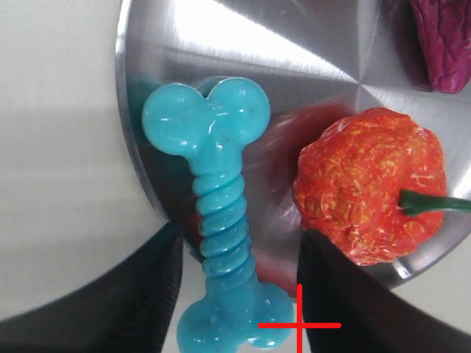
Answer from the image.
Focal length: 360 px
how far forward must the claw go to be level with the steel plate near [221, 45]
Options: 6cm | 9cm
9cm
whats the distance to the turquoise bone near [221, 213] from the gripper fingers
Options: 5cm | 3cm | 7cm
5cm
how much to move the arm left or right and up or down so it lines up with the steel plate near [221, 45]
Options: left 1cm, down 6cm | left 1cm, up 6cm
left 1cm, up 6cm
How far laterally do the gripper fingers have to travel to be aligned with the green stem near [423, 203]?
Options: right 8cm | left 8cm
right 8cm
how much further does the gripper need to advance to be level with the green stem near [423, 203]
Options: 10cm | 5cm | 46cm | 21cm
5cm
